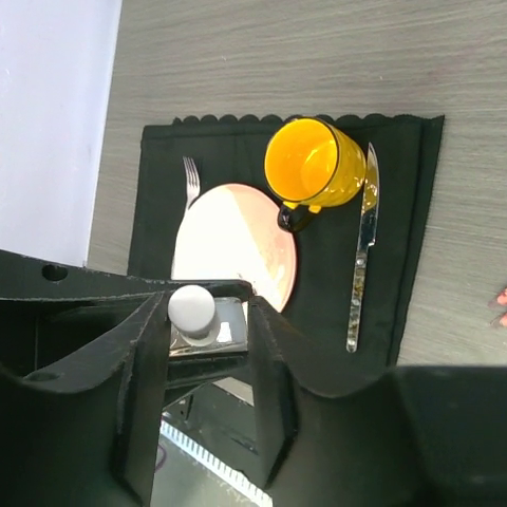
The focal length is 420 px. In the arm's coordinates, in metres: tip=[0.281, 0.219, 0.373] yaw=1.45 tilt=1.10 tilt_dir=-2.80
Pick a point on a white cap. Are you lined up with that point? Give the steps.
White cap: at (191, 307)
Spot straight below the gripper: (441, 286)
Gap right in the image ~ 0.006 m, ignoring height (the point only appears left of the landing spot because of the viewpoint)
Gap up in the image ~ 0.000 m
Image right, in the arm's axes = (cos(yaw), sin(yaw)) = (cos(1.45), sin(1.45)) = (0.121, 0.993)
Image up, in the arm's axes = (-sin(yaw), cos(yaw)) = (-0.993, 0.121)
Move = gap right * image right + gap up * image up = 0.006 * (0.121, 0.993) + 0.000 * (-0.993, 0.121) = (0.001, 0.006) m
Goal = tip + move = (0.281, 0.219) + (0.001, 0.006) = (0.282, 0.225) m
Length of the move = sqrt(0.001**2 + 0.006**2) = 0.006 m
Lined up (within 0.02 m)? 0.006 < 0.02, so yes
